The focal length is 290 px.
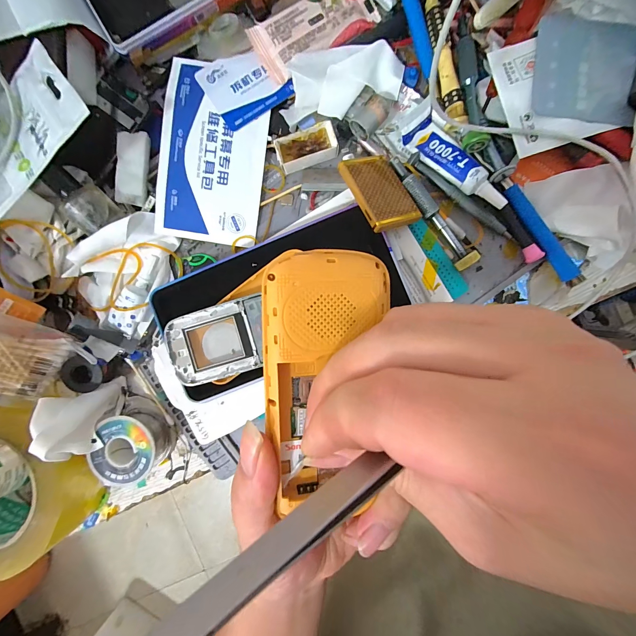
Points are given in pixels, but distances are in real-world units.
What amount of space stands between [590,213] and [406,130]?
14.9 centimetres

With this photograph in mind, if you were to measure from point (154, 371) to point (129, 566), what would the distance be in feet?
4.52

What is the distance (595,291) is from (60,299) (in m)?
0.45

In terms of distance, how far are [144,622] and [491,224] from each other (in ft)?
5.06

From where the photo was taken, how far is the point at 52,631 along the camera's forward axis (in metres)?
1.00

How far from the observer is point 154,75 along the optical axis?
0.24 meters

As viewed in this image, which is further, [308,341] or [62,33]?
[62,33]

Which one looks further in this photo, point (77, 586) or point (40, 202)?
point (77, 586)

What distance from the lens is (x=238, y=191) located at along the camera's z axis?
0.24 metres

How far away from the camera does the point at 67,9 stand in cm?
21.0

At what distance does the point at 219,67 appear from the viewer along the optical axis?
226mm

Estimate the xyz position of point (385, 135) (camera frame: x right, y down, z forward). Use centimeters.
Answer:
(5.5, -15.0, 23.5)

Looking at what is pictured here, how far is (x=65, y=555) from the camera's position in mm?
1044

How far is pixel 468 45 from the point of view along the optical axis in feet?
0.69

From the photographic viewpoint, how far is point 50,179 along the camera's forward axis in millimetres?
206

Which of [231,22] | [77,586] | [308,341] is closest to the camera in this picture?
[308,341]

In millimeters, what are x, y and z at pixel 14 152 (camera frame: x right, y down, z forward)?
(-203, -111, 192)

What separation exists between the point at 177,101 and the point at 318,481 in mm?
286

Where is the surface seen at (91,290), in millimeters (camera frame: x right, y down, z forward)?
(-193, -23, 244)

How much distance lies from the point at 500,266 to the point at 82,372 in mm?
347

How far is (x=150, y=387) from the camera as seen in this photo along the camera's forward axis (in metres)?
0.24

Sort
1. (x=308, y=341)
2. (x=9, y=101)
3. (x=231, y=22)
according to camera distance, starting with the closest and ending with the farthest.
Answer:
(x=308, y=341) → (x=9, y=101) → (x=231, y=22)

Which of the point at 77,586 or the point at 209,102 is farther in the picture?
the point at 77,586
